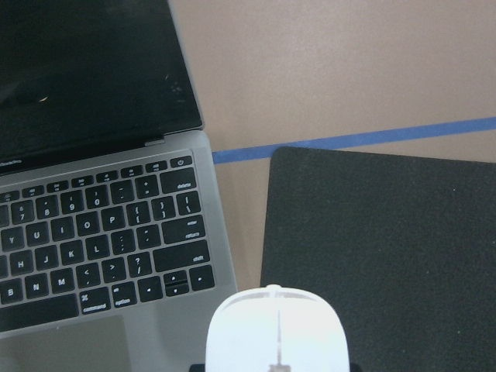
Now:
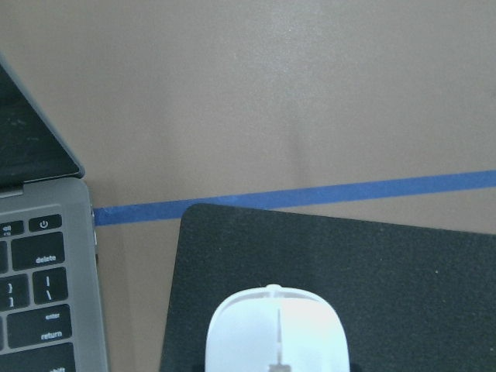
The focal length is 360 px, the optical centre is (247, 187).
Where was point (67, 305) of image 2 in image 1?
[200, 215]
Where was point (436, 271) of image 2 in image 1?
[454, 189]
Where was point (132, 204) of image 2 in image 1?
[236, 149]
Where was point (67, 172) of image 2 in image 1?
[193, 126]
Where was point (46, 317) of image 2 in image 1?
[187, 223]
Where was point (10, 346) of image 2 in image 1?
[165, 243]
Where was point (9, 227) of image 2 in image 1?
[157, 165]
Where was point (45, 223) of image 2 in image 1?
[181, 162]
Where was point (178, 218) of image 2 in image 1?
[268, 158]
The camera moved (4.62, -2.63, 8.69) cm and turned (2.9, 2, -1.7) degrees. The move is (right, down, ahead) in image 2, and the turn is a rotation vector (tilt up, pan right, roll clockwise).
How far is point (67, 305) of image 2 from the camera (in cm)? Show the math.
Same point in image 1: (200, 215)
Lens distortion: small
Corrected for the turn = (200, 215) rotated by (-2.9, -2, 1.7) degrees = (186, 232)
Disparity in x = 186 - 67 = 119 px
Pixels from centre = 186 - 247 = -61 px
Depth = (focal length · move right - pixels from centre · move ahead) / disparity = (360 · 4.62 - (-61) · 8.69) / 119 = (1663.2 - (-530.09)) / 119 = 2193.29 / 119 = 18.4 cm
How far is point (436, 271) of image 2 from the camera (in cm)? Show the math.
Same point in image 1: (454, 189)
Lens distortion: small
Corrected for the turn = (454, 189) rotated by (-2.9, -2, 1.7) degrees = (438, 213)
Disparity in y = 213 - 271 = -58 px
Pixels from centre = 213 - 187 = 26 px
Depth = (focal length · move down - pixels from centre · move ahead) / disparity = (360 · (-2.63) - 26 · 8.69) / (-58) = (-946.8 - 225.94) / (-58) = -1172.74 / (-58) = 20.2 cm
